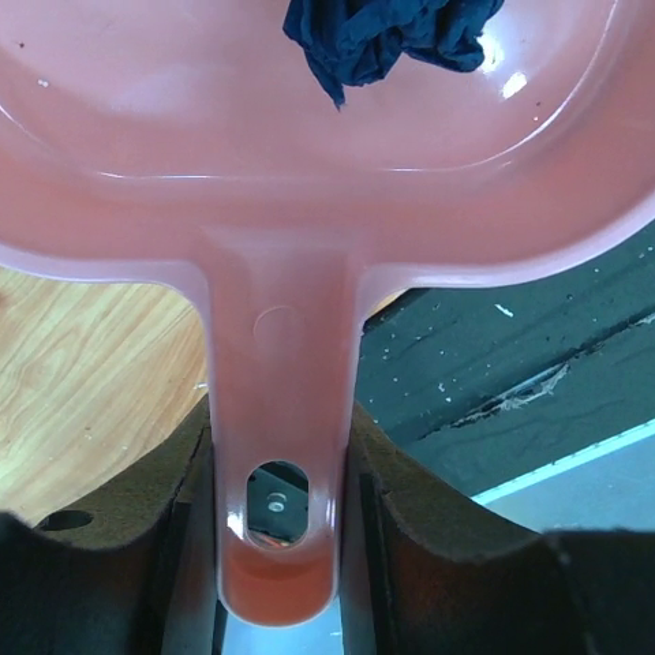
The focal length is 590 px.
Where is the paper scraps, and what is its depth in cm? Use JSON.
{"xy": [386, 34], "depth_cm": 10.0}
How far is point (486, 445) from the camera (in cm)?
26.3
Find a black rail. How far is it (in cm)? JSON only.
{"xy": [584, 314], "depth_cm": 21.0}
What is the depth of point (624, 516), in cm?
29.5
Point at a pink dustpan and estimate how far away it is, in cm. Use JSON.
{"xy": [107, 205], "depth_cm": 11.4}
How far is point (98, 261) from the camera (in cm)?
9.9
